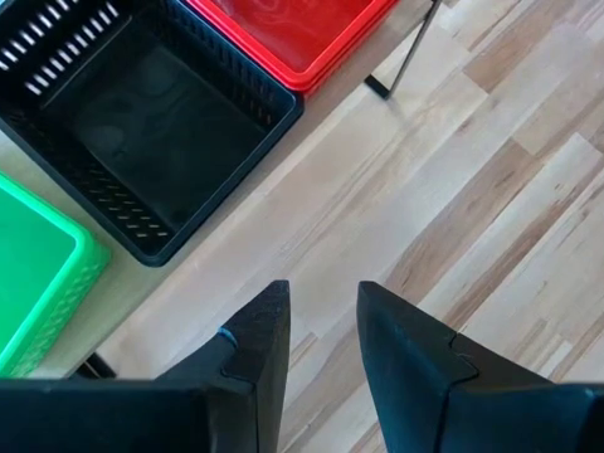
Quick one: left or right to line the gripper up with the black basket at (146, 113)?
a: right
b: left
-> b
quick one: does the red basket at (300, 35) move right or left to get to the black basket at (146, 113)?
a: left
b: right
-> a
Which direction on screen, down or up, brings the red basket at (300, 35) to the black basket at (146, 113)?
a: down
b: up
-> a
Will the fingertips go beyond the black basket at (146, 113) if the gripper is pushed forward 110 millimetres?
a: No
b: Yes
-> a
